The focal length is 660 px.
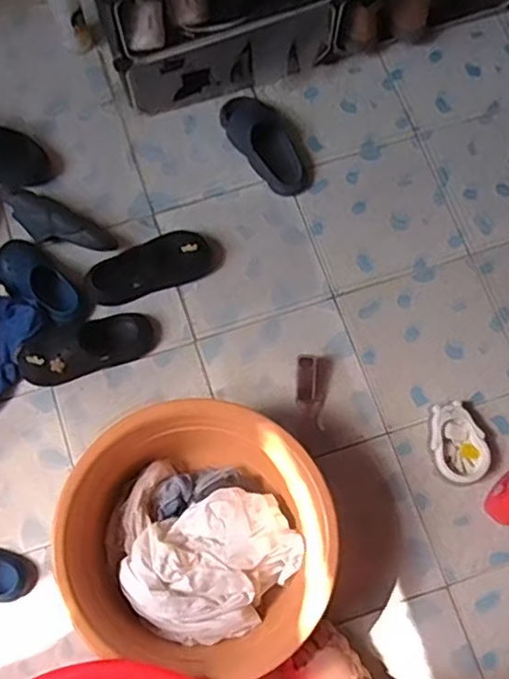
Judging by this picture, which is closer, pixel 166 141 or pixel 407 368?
pixel 407 368

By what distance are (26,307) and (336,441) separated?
0.678 metres

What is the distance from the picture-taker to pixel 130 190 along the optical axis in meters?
1.457

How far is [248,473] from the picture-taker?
1.223m

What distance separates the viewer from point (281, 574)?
1.128 meters

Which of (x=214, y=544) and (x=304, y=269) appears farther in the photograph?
(x=304, y=269)

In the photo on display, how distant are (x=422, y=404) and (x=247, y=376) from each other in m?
0.352

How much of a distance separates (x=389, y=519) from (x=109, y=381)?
2.028ft

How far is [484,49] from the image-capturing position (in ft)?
5.217

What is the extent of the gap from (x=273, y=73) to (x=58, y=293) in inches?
26.56

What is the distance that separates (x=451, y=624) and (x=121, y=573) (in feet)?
2.025

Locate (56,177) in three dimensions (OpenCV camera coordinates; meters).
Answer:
(-0.440, -0.357, 1.476)

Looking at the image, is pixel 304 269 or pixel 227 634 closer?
pixel 227 634

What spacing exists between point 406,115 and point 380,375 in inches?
23.93

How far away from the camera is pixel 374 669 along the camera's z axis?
1145mm

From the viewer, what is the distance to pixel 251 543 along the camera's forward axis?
1.122 metres

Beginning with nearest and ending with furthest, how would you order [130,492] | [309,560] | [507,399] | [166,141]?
[309,560]
[130,492]
[507,399]
[166,141]

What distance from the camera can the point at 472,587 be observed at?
121.7 cm

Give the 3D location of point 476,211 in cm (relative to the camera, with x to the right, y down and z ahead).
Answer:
(48.0, -27.5, 146.9)

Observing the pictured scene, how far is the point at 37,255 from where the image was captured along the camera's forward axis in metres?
1.365

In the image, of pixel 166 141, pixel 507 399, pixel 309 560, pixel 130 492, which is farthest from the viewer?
pixel 166 141

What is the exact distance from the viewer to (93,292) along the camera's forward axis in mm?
1330

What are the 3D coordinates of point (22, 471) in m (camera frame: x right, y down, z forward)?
(-0.456, 0.259, 1.258)
